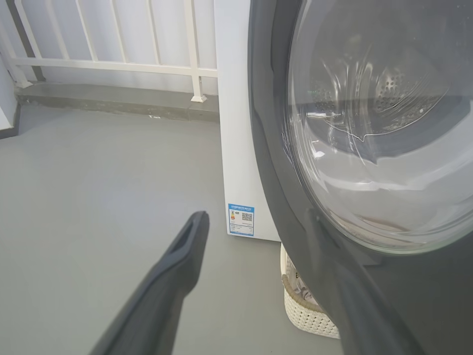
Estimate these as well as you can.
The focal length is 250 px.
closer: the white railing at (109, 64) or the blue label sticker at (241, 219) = The blue label sticker.
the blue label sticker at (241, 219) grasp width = 6 cm.
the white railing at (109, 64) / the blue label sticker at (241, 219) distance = 118 cm.
